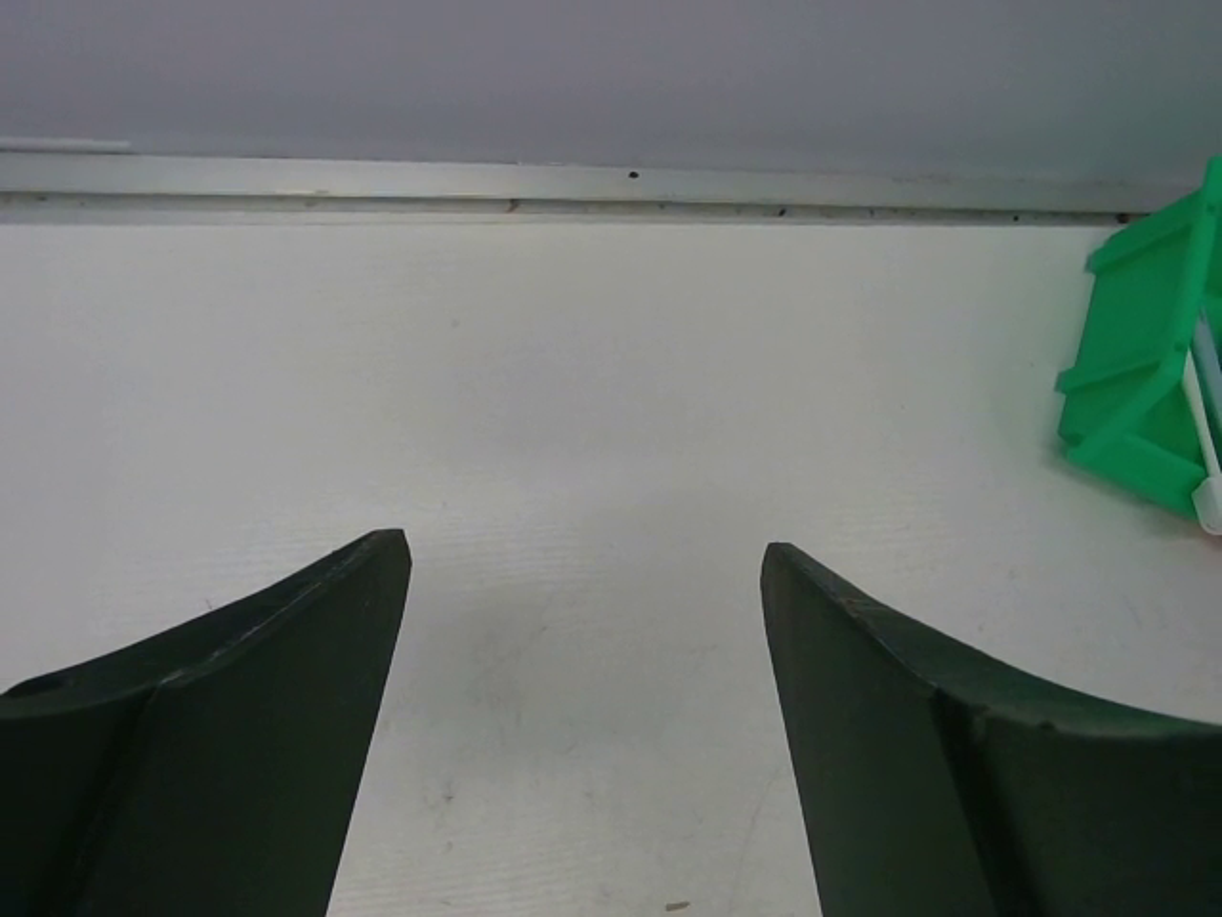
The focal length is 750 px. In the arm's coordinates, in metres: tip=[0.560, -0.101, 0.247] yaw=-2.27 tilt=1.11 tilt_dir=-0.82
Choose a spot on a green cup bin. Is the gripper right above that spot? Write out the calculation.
Green cup bin: at (1127, 419)
Going straight down, the gripper lands at: (490, 598)
Gap right in the picture ≈ 0.332 m
Gap up in the picture ≈ 0.100 m
Picture right, in the arm's axes = (cos(yaw), sin(yaw)) = (cos(-2.27), sin(-2.27)) = (-0.644, -0.765)
Picture up, in the arm's axes = (-sin(yaw), cos(yaw)) = (0.765, -0.644)
Move = gap right * picture right + gap up * picture up = 0.332 * (-0.644, -0.765) + 0.100 * (0.765, -0.644) = (-0.137, -0.318) m
Target = tip + move = (0.560, -0.101) + (-0.137, -0.318) = (0.423, -0.419) m
Distance to move = sqrt((-0.137)^2 + (-0.318)^2) = 0.346 m
Lined up (within 0.02 m)? 0.346 >= 0.02, so no
